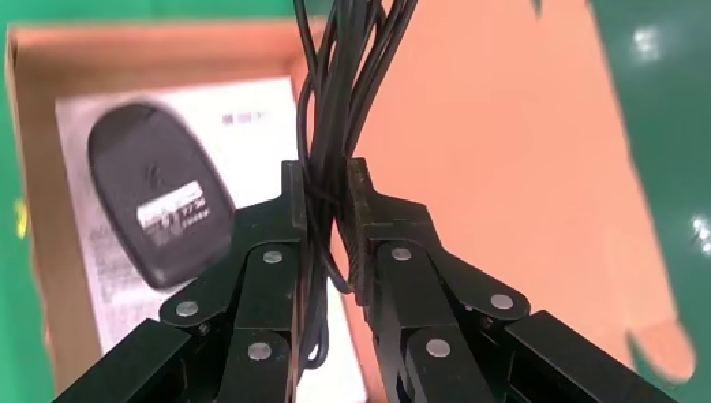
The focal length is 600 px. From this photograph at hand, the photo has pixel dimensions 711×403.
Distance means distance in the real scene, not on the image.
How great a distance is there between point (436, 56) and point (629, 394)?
0.414m

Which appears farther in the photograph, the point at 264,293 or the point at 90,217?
the point at 90,217

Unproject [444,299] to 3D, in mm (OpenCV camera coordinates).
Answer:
(14, 16, 103)

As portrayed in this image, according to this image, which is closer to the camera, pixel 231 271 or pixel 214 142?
pixel 231 271

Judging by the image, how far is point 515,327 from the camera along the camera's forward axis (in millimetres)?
99

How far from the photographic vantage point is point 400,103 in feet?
1.450

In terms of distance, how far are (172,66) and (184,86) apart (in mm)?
16

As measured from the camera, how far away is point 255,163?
39.2 cm

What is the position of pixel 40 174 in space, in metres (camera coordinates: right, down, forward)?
(-0.175, -0.015, 0.313)

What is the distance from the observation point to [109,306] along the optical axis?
0.321m

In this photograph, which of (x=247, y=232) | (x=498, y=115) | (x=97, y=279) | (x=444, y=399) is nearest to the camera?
(x=444, y=399)

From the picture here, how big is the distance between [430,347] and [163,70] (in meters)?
0.321

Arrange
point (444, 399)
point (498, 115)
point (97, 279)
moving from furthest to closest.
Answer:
point (498, 115), point (97, 279), point (444, 399)

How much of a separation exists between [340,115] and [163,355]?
7.8cm

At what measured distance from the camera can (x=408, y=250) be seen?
11.7 centimetres

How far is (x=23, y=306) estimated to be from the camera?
29.9cm

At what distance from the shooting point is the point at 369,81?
148mm

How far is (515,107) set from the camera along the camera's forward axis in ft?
1.689

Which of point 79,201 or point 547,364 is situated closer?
point 547,364

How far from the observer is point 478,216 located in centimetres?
46.1

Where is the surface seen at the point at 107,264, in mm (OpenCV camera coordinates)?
(-141, 36, 324)

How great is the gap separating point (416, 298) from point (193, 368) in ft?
0.126

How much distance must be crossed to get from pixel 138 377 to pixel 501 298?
61 mm
